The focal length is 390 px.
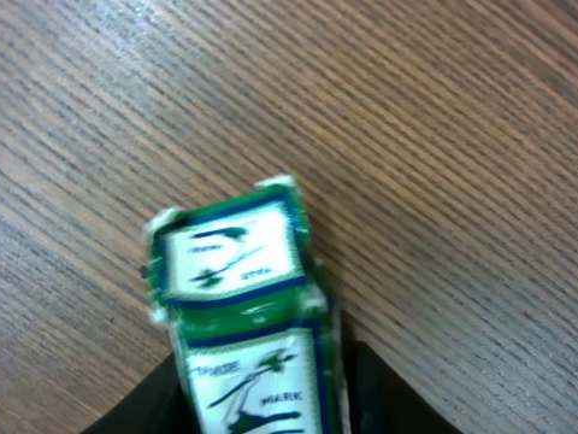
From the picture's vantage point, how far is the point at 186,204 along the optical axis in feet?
0.31

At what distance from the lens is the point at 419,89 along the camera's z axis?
9.1 cm

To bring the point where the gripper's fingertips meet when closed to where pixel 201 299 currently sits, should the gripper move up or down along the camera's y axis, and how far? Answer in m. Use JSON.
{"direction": "up", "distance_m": 0.019}

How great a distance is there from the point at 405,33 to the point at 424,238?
0.05 meters

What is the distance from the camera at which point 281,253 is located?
0.07 meters

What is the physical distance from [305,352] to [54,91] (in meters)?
0.08

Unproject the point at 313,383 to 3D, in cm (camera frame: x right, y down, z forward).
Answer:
(0.5, 3.1, 7.2)

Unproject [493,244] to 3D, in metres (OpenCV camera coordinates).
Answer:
(0.050, 0.007, 0.096)

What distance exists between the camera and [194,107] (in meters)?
0.09

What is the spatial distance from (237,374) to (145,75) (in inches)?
2.74

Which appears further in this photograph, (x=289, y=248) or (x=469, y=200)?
(x=469, y=200)

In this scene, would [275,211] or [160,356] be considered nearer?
[275,211]

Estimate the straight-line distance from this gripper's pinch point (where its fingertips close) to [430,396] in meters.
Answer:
0.04

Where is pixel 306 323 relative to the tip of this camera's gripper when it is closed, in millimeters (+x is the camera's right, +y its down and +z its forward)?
(7, -15, -24)

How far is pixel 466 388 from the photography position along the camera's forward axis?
10.2 centimetres

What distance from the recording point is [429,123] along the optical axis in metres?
0.09

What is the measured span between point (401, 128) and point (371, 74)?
0.01 meters

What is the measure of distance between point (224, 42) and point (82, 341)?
0.275 ft

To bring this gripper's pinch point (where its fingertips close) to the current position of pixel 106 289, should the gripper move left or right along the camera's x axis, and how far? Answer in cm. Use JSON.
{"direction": "left", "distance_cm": 4.3}

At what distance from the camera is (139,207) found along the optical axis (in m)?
0.10

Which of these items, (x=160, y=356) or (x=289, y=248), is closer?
(x=289, y=248)

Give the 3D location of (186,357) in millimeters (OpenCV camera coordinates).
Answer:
(-19, 25, 70)

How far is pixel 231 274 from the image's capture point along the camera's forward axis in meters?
0.07

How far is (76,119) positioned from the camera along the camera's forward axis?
0.09 meters

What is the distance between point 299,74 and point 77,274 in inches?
2.92
